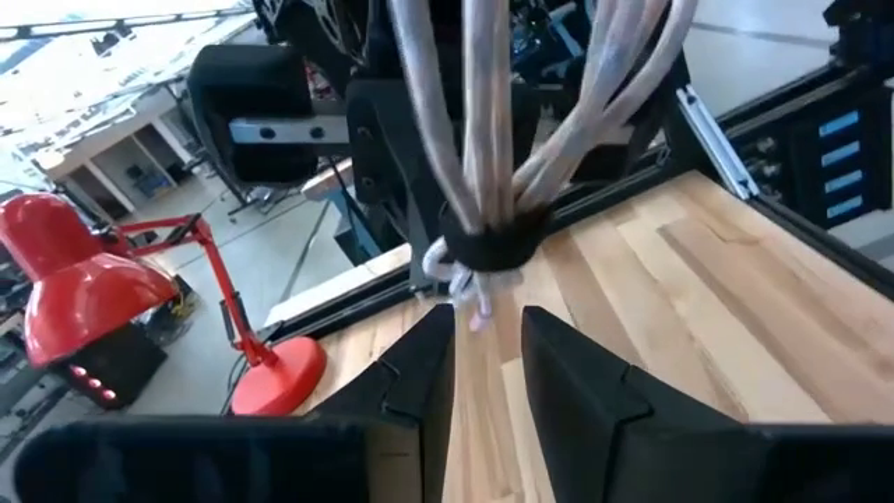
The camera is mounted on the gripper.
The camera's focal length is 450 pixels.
In this picture, the red lamp at pixel <98, 287> is left of the gripper or right? left
How much distance separates the camera from the red lamp at pixel <98, 287>? Give it in centimeters. 38.6
